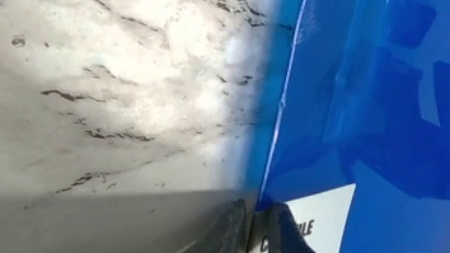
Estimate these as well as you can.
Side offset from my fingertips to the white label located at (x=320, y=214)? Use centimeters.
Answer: It's 2.3 centimetres right.
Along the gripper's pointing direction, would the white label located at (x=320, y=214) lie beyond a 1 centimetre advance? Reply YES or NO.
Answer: YES.
